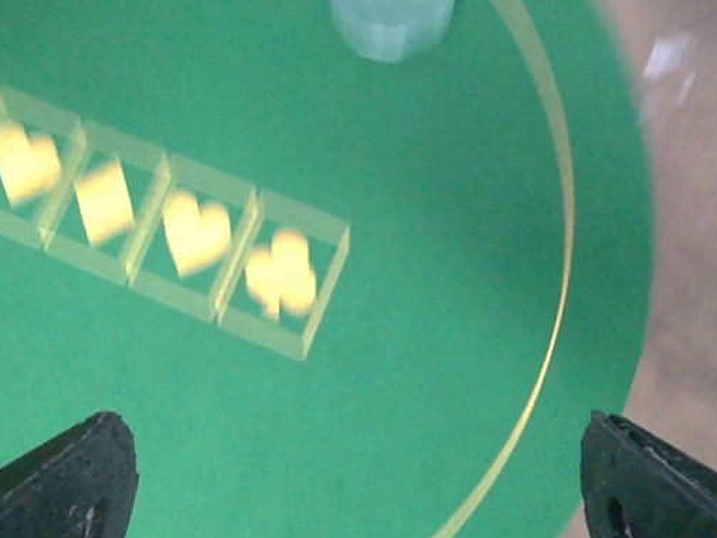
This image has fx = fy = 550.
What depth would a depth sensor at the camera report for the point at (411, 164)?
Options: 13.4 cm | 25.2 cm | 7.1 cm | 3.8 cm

25.2 cm

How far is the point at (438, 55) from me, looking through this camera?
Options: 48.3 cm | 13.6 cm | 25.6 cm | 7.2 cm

25.6 cm

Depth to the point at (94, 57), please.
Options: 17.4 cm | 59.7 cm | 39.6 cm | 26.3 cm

26.3 cm

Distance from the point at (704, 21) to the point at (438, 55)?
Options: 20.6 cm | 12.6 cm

12.6 cm

